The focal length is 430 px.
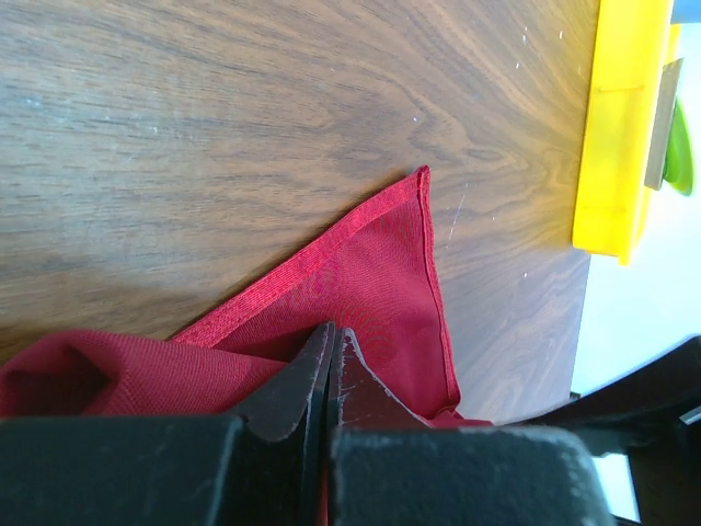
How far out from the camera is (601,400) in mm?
185

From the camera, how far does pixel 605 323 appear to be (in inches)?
27.45

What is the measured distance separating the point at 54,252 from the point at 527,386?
0.44 meters

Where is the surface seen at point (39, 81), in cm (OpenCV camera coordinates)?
(-5.8, -3.4, 7.7)

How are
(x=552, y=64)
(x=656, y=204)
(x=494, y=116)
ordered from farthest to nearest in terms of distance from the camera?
(x=656, y=204)
(x=552, y=64)
(x=494, y=116)

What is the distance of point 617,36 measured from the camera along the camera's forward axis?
43.0 centimetres

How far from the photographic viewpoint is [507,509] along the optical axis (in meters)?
0.03

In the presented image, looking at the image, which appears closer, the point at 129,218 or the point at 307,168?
the point at 129,218

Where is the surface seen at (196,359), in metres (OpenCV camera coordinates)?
(-0.039, 0.022, 0.102)

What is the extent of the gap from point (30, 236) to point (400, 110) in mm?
135

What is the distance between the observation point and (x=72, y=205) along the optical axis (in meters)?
0.08

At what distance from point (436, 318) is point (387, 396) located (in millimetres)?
135

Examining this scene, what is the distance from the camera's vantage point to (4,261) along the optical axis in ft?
0.25

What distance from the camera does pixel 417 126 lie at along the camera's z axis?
7.27 inches

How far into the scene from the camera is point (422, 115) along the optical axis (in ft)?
0.61

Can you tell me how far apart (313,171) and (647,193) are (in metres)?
0.61

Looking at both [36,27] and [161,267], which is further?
[161,267]
